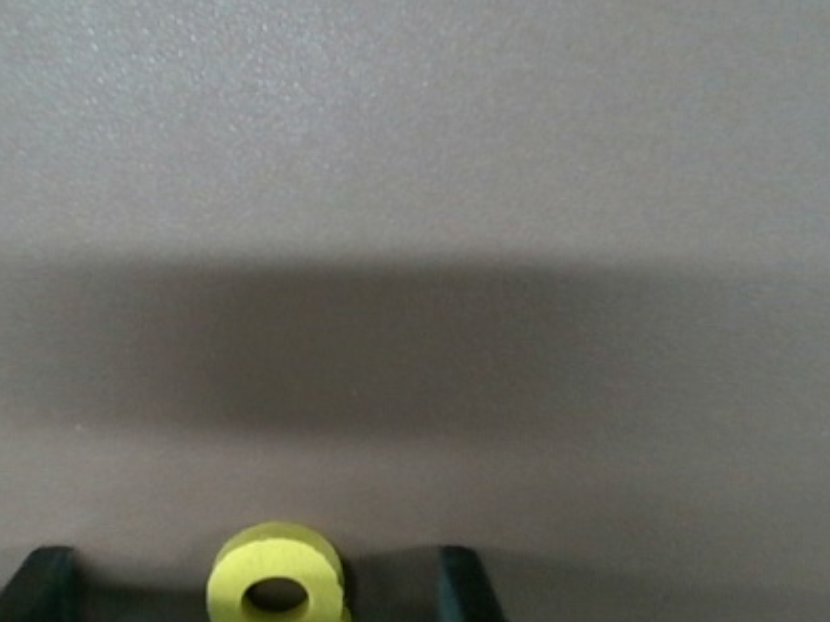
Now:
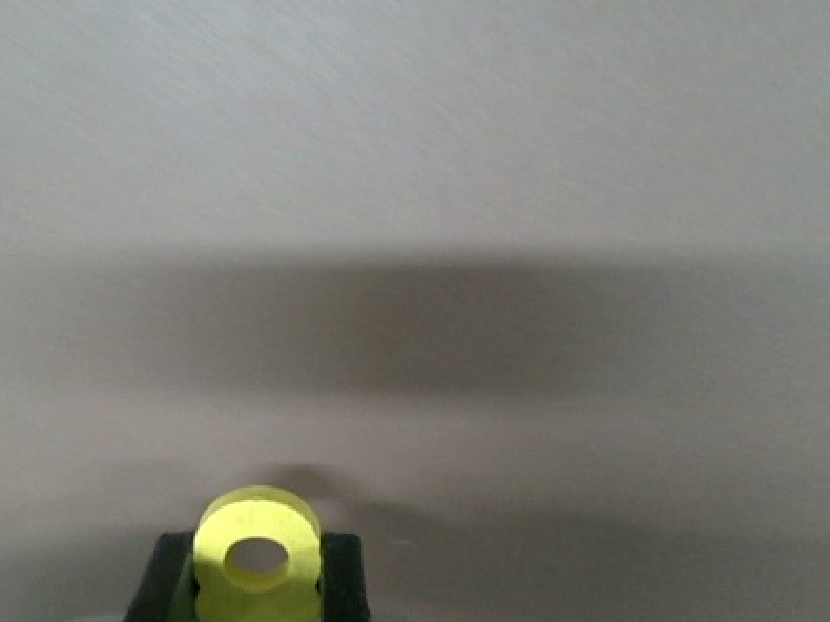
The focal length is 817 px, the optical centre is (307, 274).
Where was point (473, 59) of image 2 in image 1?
out of view
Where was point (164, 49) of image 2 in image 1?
out of view
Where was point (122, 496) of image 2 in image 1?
out of view
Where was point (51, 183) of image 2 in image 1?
out of view
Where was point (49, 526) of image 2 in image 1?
out of view
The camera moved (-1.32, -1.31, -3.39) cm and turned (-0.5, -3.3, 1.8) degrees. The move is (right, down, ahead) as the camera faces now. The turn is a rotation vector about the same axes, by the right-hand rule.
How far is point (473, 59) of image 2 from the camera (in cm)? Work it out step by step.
In image 1: out of view, so can't triangulate
Depth by eye ≈ 16.9 cm
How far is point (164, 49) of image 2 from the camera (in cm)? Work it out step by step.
In image 1: out of view, so can't triangulate
Depth by eye ≈ 17.2 cm
